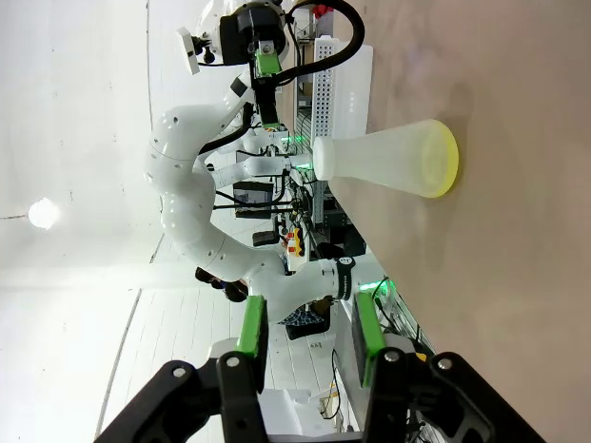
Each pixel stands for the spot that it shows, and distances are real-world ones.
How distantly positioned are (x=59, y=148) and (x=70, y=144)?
18.4 cm

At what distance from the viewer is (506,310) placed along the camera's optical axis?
12.23 inches

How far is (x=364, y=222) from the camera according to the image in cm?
75.6

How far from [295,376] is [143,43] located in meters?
3.884

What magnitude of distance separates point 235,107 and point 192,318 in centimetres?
301.0

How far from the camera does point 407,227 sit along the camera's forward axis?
545mm

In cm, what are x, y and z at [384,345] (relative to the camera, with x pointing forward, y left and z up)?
(11.3, -3.1, -4.3)

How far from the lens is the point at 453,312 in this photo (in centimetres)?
41.6

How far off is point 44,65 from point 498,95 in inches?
187.10

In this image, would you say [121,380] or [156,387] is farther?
[121,380]

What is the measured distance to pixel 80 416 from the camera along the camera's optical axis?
2077 millimetres

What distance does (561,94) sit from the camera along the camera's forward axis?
21.8 cm

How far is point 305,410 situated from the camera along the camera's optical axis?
1178 millimetres

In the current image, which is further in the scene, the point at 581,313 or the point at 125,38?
the point at 125,38

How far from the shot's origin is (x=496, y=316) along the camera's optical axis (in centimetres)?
32.7

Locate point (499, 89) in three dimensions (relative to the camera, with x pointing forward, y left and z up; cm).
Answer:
(29.9, -21.3, 13.9)

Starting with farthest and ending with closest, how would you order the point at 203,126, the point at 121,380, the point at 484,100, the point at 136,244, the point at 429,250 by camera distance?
1. the point at 136,244
2. the point at 121,380
3. the point at 203,126
4. the point at 429,250
5. the point at 484,100

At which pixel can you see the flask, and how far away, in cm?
[385,163], 35.9 cm
